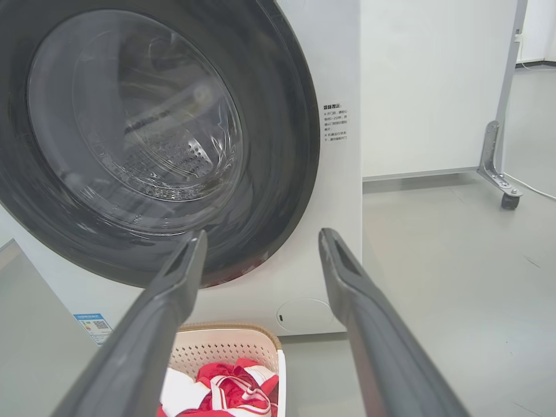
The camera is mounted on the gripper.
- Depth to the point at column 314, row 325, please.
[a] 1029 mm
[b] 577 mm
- b
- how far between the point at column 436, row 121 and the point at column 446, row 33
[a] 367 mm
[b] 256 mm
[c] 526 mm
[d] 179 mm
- b
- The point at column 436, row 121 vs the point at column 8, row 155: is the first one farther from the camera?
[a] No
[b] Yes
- b
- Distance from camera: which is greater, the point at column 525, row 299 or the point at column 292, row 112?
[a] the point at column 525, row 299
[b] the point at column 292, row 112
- a
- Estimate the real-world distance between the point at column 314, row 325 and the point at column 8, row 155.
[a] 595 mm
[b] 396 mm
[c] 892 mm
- a
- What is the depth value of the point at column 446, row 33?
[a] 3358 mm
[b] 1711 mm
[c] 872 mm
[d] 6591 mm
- c
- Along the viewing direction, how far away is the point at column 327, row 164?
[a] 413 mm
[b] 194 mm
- a
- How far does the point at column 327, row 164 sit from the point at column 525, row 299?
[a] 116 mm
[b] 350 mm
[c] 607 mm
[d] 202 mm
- c
